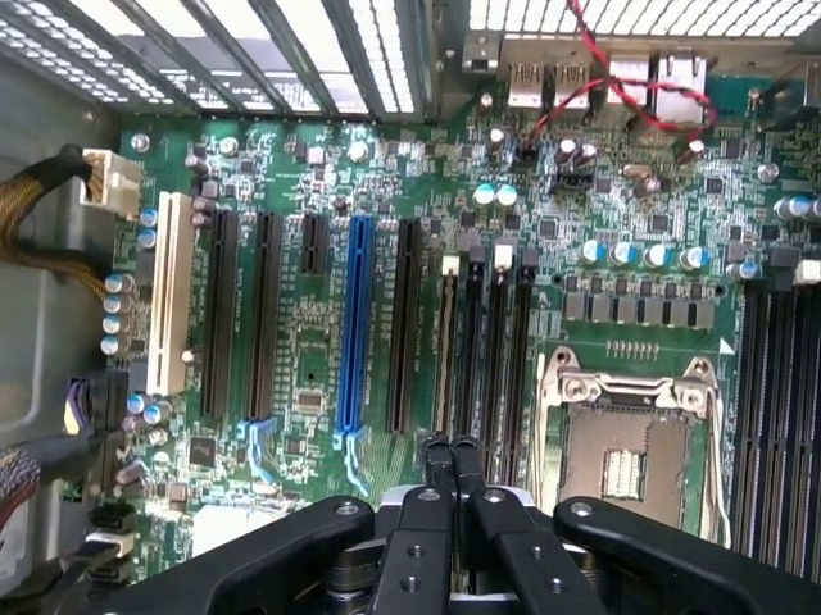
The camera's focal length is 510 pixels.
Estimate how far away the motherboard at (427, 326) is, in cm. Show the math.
True size ≈ 27.2 cm
Edges: (103, 346), (744, 307)
Apparent size = √((744 - 103)² + (346 - 307)²) = 642 px
Distance from the camera = focal length × true size / apparent size = 510 × 27.2 / 642 = 21.6 cm
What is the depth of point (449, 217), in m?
0.216
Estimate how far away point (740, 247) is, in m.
0.203
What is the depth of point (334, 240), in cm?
22.0
